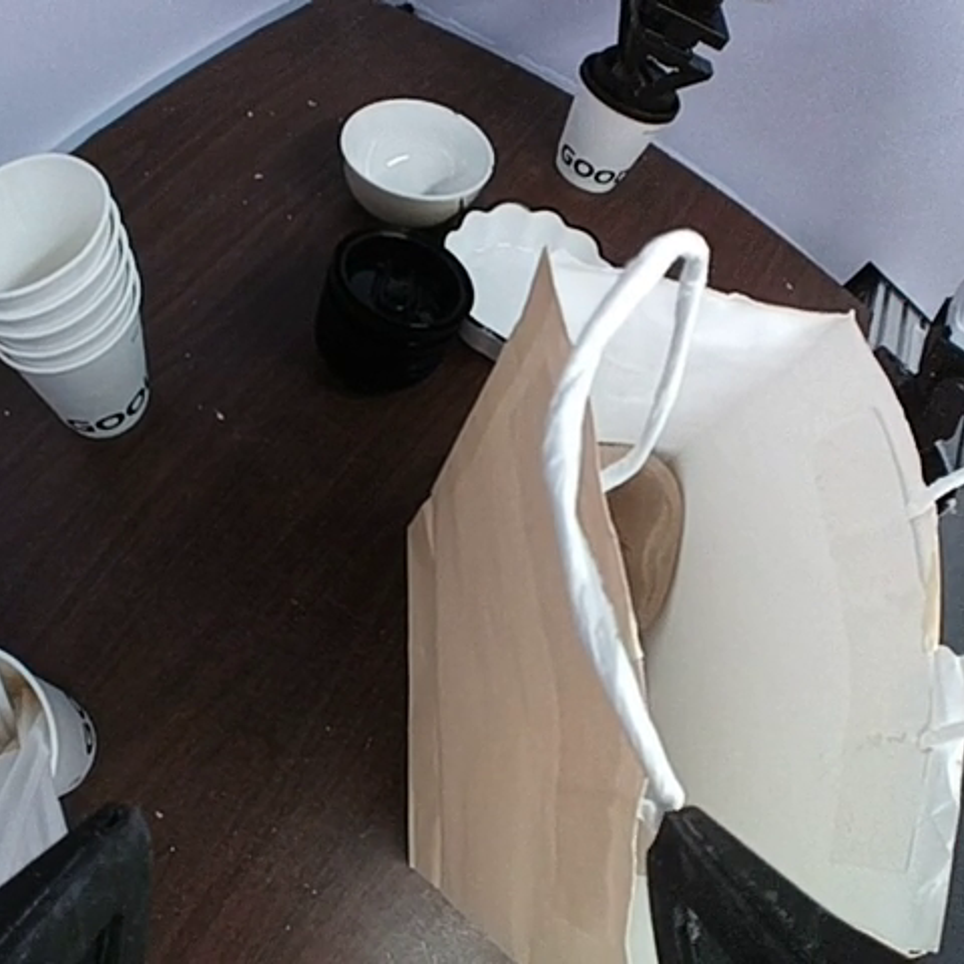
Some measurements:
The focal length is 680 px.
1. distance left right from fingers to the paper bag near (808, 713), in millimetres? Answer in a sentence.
The arm's lateral step to align the jaws with the paper bag near (808, 713) is 152 mm right.
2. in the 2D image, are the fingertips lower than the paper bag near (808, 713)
Yes.
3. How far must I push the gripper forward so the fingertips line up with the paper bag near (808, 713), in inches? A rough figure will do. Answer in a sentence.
Looking down the gripper's axis, the fingertips are behind the paper bag near (808, 713) by 4 in.
